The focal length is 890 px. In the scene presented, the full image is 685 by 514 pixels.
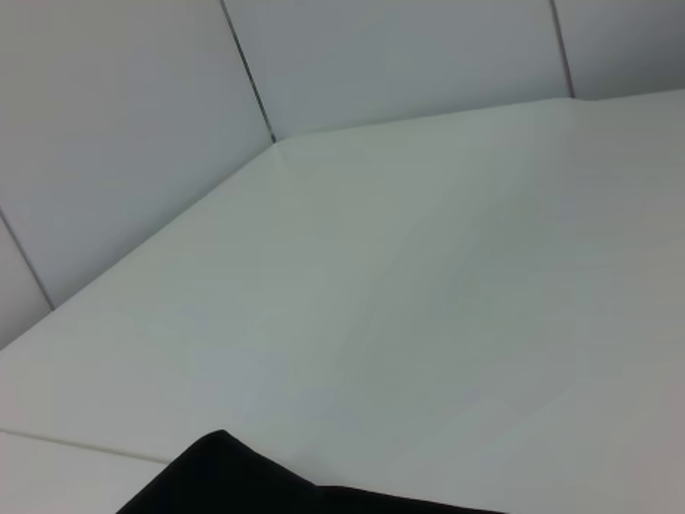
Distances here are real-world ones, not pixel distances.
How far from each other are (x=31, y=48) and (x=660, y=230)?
0.642 metres

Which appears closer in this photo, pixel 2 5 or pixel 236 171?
pixel 2 5

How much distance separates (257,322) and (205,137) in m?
0.438

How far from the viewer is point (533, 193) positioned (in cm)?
78.2

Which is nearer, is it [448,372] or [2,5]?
[448,372]

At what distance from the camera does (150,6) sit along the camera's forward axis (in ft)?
3.406

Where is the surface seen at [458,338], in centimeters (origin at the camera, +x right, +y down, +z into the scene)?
(7.9, 5.5, 61.4)

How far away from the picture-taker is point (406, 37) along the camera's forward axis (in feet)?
3.343

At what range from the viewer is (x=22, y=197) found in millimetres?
930

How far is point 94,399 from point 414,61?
0.539 m

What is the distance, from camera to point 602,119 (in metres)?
0.880

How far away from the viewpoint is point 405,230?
80.6 cm

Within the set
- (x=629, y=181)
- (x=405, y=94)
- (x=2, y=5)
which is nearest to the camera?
(x=629, y=181)

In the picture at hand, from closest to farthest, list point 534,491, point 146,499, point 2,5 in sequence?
point 534,491, point 146,499, point 2,5

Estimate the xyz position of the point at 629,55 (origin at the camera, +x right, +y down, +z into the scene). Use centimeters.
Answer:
(28.1, -19.8, 90.7)

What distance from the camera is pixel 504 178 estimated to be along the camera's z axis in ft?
2.734

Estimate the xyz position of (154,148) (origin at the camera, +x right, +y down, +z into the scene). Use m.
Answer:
(-0.222, -0.128, 1.056)

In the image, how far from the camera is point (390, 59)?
1.046m

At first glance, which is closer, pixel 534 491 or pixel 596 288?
pixel 534 491

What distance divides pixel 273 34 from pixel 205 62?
0.298ft

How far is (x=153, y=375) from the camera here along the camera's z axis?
0.722 m

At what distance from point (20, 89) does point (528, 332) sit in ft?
1.971

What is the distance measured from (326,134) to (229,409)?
1.915 ft
